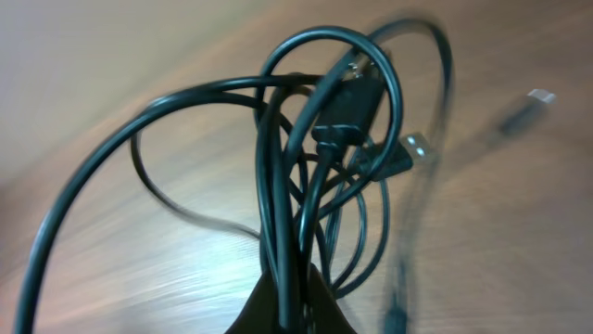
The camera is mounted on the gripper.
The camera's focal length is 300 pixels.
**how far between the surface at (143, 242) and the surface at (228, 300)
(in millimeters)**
Straight line: 176 mm.

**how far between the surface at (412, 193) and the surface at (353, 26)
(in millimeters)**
Straight line: 214 mm.

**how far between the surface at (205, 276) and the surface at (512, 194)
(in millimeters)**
Straight line: 304 mm.

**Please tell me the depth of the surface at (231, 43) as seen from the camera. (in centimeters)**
Roughly 47.0 cm.

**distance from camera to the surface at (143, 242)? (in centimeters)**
That's 41.2 cm.

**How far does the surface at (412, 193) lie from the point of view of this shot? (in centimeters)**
Estimated at 25.5 cm.

